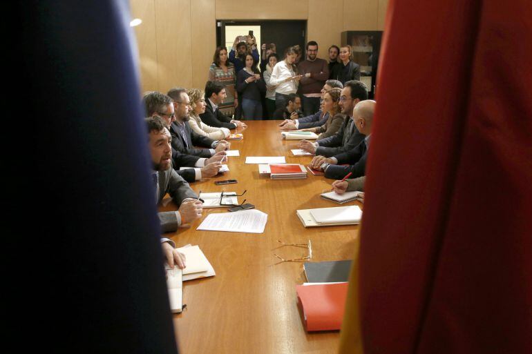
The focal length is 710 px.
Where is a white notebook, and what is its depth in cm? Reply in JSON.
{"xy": [329, 217], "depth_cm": 318.8}
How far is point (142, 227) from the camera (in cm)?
139.6
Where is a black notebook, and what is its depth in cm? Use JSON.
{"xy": [327, 271], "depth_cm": 266.6}
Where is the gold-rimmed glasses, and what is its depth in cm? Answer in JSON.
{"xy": [296, 245], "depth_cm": 294.8}
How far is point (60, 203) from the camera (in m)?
1.371
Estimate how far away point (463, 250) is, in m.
1.576
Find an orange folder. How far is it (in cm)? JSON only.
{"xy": [323, 305], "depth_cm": 239.9}
